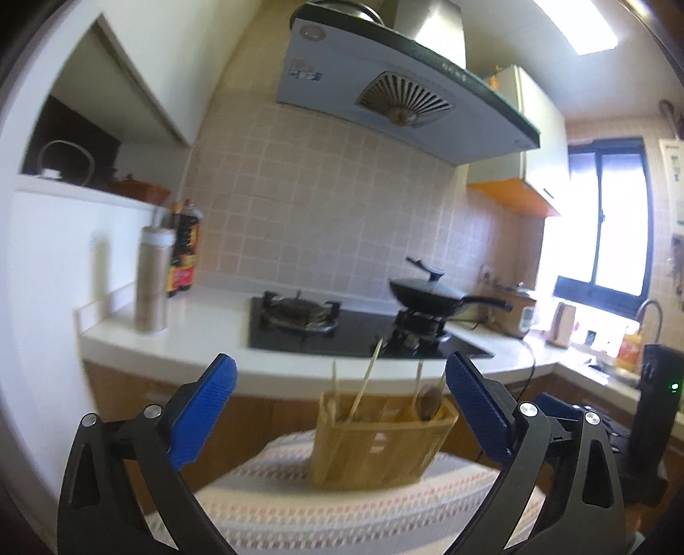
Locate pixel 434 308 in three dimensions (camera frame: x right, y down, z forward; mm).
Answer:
(289, 77, 777)

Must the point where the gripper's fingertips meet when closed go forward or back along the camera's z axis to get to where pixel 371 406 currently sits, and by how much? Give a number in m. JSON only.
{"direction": "forward", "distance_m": 0.218}

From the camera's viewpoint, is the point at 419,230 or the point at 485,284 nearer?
the point at 419,230

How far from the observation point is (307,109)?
881 mm

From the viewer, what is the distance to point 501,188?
1.05 metres

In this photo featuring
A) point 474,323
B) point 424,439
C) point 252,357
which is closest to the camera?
point 424,439

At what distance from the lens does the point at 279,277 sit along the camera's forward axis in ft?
3.22

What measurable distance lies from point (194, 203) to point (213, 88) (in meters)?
0.48

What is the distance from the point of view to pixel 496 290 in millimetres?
1190

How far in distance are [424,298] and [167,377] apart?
70.0 centimetres

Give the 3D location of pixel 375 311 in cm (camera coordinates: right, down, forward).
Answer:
(13.7, 11.4, 105.9)

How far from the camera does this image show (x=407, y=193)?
3.545 feet

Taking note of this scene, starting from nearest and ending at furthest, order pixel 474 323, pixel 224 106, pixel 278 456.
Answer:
1. pixel 278 456
2. pixel 224 106
3. pixel 474 323

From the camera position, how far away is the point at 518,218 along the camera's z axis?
1.34 meters

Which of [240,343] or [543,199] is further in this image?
[543,199]

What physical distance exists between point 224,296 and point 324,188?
21.43 inches

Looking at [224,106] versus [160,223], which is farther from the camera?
[224,106]

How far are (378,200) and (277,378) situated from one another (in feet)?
2.79

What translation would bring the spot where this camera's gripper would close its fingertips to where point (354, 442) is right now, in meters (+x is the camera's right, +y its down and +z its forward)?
(0.016, 0.158, 0.147)

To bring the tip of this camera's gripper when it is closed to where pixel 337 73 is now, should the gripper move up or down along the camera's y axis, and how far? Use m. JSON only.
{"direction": "up", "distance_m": 0.706}

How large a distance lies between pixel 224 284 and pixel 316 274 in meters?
0.36

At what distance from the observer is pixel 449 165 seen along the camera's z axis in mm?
1121

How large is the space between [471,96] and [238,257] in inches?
38.31

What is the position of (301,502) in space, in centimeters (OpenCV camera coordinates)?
(-5.5, 30.0, 26.3)

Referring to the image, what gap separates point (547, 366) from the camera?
728mm

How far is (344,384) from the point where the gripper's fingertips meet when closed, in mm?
354

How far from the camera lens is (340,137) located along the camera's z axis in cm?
94.6
